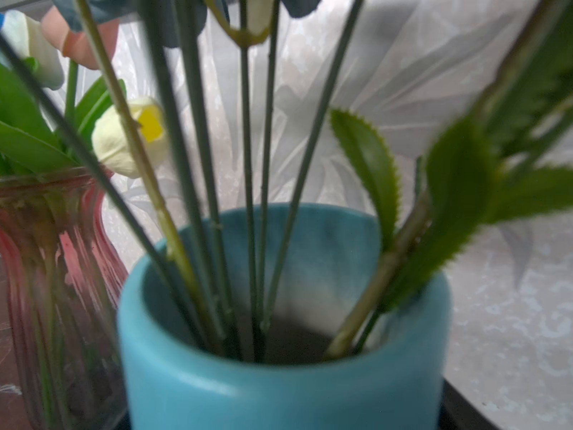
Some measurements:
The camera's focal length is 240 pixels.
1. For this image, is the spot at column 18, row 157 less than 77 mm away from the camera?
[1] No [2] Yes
1
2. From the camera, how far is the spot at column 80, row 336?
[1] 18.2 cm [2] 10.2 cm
1
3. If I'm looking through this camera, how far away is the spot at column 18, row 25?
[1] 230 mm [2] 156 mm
2
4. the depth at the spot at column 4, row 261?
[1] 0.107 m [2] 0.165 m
2
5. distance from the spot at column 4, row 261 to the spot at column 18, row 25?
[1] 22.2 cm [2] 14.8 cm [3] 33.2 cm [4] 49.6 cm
2
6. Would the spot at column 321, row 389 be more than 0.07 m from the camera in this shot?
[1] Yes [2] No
2
